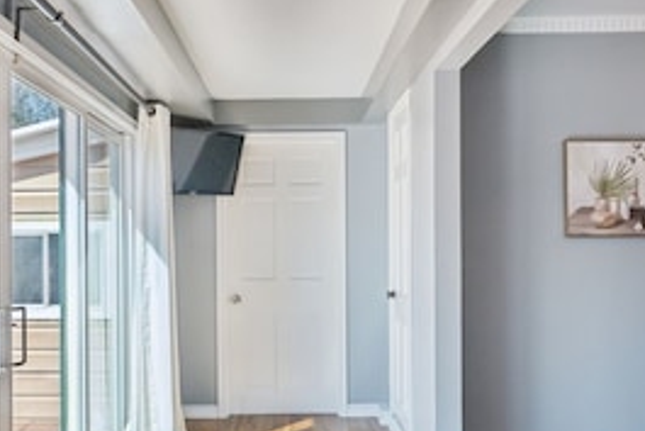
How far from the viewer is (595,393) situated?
368cm

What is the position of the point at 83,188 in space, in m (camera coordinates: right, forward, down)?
(-1.20, 3.31, -0.13)

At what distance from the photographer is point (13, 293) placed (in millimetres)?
2368

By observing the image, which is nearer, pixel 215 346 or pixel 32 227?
pixel 32 227

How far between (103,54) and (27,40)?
661mm

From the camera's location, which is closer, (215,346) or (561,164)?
(561,164)

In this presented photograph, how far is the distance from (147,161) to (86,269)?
36.8 inches

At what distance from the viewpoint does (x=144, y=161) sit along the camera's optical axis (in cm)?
405

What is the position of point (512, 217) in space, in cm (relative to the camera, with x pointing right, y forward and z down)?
(99, 371, 2)

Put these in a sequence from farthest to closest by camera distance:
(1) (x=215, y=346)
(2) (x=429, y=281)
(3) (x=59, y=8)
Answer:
1. (1) (x=215, y=346)
2. (2) (x=429, y=281)
3. (3) (x=59, y=8)

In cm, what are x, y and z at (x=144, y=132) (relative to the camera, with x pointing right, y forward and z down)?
(-108, 404, -49)

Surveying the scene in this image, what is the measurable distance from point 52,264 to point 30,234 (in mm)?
273

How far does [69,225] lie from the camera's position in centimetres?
309

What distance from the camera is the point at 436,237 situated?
335 cm

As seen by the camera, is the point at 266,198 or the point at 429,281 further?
the point at 266,198

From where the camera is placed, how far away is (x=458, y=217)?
3339mm

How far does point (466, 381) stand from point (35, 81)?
258 centimetres

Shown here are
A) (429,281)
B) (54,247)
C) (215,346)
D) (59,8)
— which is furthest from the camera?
(215,346)

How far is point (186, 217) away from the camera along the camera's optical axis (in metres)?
4.95

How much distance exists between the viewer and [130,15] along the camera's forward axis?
2.62 metres

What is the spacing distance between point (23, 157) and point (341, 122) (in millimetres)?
2868

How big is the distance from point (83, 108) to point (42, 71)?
60cm

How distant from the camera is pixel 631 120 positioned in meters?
3.76
